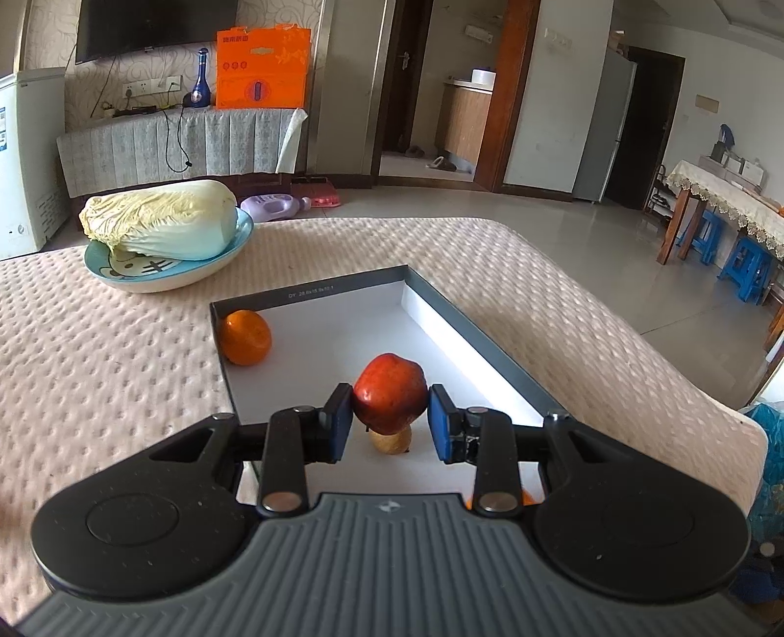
Q1. How far does the tray at pixel (330, 326) sit from the red fruit at pixel (390, 392)?
A1. Roughly 6.6 in.

Q2. How far is the red fruit at pixel (390, 392) from me, looking through this camera?
A2. That's 5.3 in.

Q3. What does the red fruit at pixel (390, 392) measure across?
A3. I'd estimate 1.1 in.

Q4. Range to the tray at pixel (330, 326)?
A4. Looks like 11.6 in.

